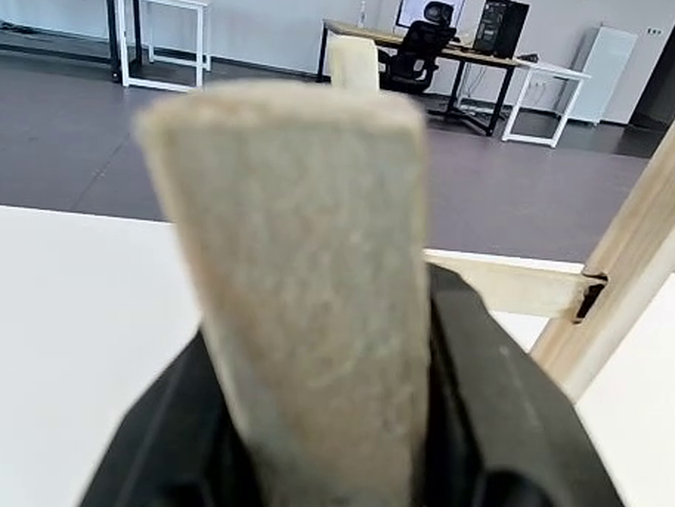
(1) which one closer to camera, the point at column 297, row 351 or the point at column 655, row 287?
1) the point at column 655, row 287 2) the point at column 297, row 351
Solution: 2
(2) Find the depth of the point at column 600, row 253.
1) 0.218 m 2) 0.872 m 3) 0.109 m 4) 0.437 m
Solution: 1
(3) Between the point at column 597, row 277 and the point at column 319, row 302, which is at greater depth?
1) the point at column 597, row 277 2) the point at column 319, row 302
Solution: 1
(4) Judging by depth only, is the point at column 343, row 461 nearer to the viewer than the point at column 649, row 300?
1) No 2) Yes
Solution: 2
